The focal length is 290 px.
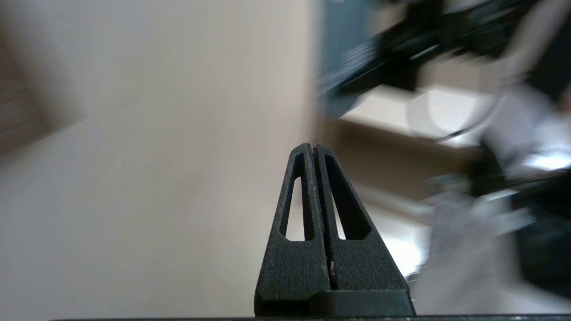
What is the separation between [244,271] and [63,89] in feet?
1.47

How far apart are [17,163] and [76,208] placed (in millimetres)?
62

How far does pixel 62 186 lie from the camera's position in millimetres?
237

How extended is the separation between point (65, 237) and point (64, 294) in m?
0.05

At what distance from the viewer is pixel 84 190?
0.839 feet

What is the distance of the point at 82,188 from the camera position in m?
0.25

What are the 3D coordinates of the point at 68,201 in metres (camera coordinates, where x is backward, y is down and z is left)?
(-0.244, 0.034, 0.184)

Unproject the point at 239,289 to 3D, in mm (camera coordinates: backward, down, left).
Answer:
(-572, 252, 93)

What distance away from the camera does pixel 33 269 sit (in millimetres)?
228

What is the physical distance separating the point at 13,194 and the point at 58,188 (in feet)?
0.10

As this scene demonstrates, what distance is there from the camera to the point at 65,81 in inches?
8.70

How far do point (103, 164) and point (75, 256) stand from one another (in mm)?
86

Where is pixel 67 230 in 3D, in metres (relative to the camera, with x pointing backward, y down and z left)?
(-0.248, 0.060, 0.188)

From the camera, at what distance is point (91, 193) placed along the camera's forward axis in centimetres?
26.2

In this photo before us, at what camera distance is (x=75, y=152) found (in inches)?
9.53

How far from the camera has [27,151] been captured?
210 millimetres

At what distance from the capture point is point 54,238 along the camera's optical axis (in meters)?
0.24
